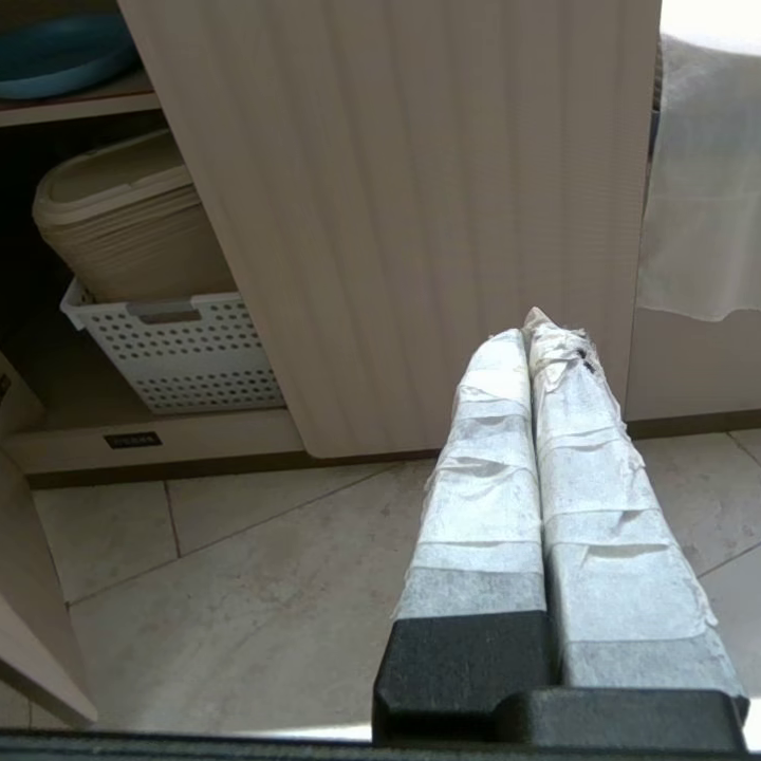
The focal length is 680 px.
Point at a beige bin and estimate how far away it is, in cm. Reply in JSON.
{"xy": [118, 215], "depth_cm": 73.1}
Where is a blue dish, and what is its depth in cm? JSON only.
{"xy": [6, 61], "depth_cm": 73.5}
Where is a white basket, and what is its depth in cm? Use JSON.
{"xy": [180, 345], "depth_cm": 83.7}
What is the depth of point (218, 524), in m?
0.885
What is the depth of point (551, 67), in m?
0.544
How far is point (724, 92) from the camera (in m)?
0.584
